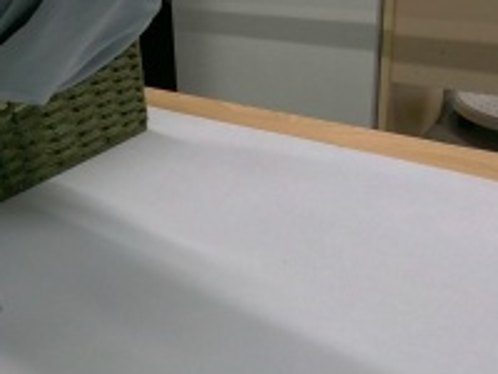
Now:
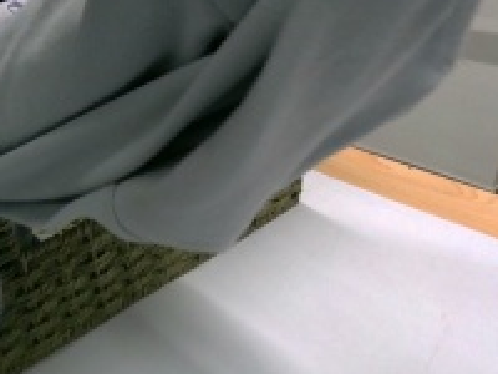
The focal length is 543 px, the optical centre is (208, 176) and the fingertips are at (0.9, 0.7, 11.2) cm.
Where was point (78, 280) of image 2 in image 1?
out of view
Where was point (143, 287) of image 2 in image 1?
[18, 183]
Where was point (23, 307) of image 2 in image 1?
out of view
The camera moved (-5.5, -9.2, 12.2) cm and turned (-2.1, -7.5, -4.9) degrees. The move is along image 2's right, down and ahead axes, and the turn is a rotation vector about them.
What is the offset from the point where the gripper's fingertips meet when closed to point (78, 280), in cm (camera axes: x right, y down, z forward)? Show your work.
Same point in image 1: out of view, so can't triangulate
Estimated depth ≈ 30.8 cm
Right of the camera = (x - centre x) × depth / focal length = (78 - 208) × 30.8 / 543 = -7.4 cm
Down from the camera = (y - centre y) × depth / focal length = (280 - 176) × 30.8 / 543 = 5.9 cm
From the fingertips = (right, down, depth) - fingertips = (-7.4, 5.9, 30.8) - (0.9, 0.7, 11.2) = (-8.3, 5.2, 19.6) cm
Would closing now pinch that exact spot? no
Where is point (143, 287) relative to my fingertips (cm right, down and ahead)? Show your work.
Same point in image 1: (18, 183)
Lens distortion: small
With the camera's turn undone = (18, 183) rotated by (2.1, 7.5, 4.9) degrees = (95, 150)
Shift in y = 150 - 287 = -137 px
Pixels from centre = 150 - 176 = -26 px
Depth = (focal length × move down - pixels from centre × move ahead) / shift = (543 × (-9.2) - (-26) × 12.2) / (-137) = (-4995.6 - (-317.2)) / (-137) = -4678.4 / (-137) = 34.1 cm
Right of the camera = (x - centre x) × depth / focal length = (143 - 208) × 34.1 / 543 = -4.1 cm
Down from the camera = (y - centre y) × depth / focal length = (287 - 176) × 34.1 / 543 = 7.0 cm
From the fingertips = (right, down, depth) - fingertips = (-4.1, 7.0, 34.1) - (0.9, 0.7, 11.2) = (-5.0, 6.3, 22.9) cm
Would closing now pinch that exact spot? no
